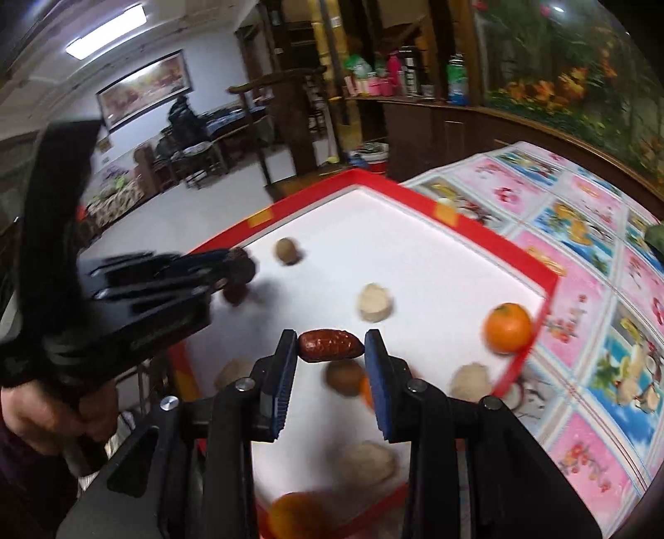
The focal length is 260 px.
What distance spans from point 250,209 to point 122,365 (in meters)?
2.20

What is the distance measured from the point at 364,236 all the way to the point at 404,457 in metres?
0.19

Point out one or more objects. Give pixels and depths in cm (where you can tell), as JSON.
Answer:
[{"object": "orange", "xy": [508, 326], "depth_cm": 12.6}, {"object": "walnut", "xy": [344, 377], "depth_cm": 13.3}, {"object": "glossy red date", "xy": [329, 345], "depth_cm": 11.4}, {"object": "tray", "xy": [551, 287]}]

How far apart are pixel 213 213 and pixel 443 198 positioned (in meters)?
2.35

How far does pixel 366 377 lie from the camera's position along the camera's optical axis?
13.1 centimetres

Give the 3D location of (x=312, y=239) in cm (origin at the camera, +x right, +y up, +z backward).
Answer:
(-1.7, 3.5, -25.4)

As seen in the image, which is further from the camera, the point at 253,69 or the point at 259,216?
the point at 253,69

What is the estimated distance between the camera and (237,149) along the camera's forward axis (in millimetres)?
3366

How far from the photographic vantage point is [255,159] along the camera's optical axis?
3.32 metres

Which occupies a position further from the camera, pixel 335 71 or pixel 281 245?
pixel 335 71

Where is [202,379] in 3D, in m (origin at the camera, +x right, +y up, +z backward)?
(-0.094, -0.079, -0.162)

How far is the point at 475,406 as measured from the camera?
0.211ft

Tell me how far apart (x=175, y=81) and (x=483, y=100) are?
487.7cm

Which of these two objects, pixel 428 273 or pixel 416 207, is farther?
pixel 416 207

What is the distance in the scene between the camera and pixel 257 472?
4.45 inches

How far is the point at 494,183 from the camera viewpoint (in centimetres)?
30.3

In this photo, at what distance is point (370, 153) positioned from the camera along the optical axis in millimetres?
1635

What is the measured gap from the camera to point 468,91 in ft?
3.10
